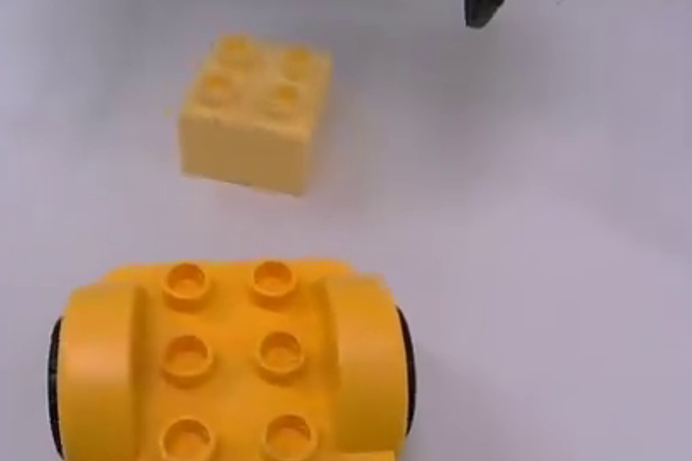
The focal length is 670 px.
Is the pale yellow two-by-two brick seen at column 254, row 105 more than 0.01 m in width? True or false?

true

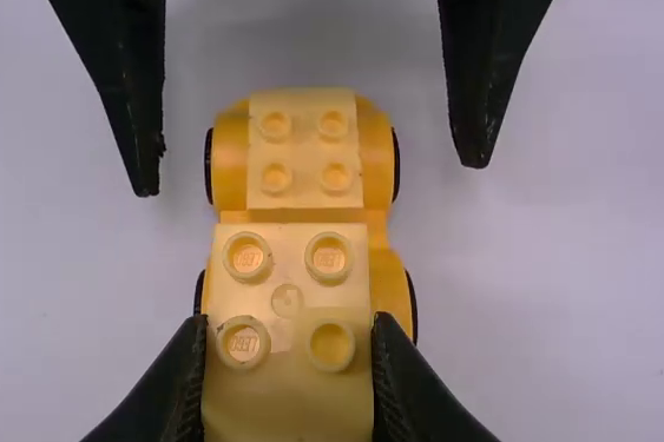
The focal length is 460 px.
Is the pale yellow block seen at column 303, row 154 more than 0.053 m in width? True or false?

false

